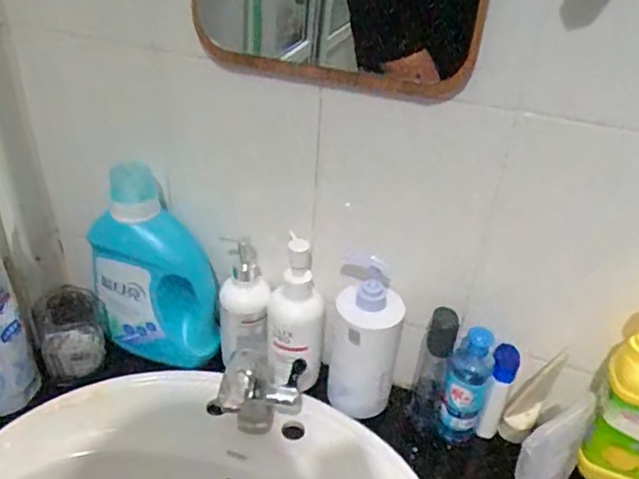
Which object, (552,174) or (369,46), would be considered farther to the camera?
(369,46)

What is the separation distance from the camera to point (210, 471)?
696 millimetres

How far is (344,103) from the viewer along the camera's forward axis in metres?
0.622

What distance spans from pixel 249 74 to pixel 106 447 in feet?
1.510

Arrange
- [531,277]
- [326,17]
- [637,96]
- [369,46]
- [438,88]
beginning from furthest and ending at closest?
[326,17] → [369,46] → [531,277] → [438,88] → [637,96]

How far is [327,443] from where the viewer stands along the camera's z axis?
689 millimetres

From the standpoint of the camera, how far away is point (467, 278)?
0.697 metres

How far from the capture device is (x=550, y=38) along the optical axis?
501 mm

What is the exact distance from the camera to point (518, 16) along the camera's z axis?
19.70 inches

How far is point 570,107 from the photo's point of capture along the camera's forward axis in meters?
0.539

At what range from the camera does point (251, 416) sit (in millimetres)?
706

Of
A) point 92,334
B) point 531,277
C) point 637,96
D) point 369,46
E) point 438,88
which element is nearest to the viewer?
point 637,96

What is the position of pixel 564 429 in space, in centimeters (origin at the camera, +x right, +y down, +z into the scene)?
(24.4, 18.9, 57.4)

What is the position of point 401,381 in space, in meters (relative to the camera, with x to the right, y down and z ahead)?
(0.110, 0.190, 0.773)

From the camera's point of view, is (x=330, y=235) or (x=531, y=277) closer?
(x=531, y=277)

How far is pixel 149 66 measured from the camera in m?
0.683

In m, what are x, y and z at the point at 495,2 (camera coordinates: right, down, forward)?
(0.152, -0.204, 0.497)

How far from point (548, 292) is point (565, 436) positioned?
0.521 ft

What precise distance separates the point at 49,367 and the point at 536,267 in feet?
2.032

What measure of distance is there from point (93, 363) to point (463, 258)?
0.498 meters

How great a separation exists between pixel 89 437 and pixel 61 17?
0.493 m

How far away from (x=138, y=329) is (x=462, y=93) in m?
0.516
